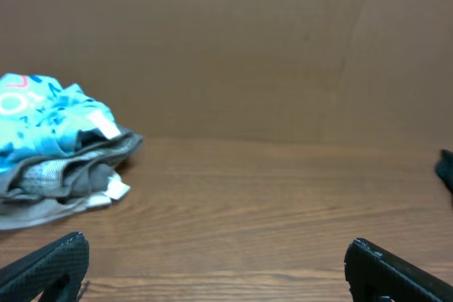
Operator: If I wanted my jaws lined up with the cloth at pixel 28,131, how far would I slide sideways? Give it in cm. Round it.
Robot: left: 23 cm
Operator: How much more must the gripper move forward for its fingers to be level with the cloth at pixel 28,131? Give it in cm. Round it.
Robot: about 23 cm
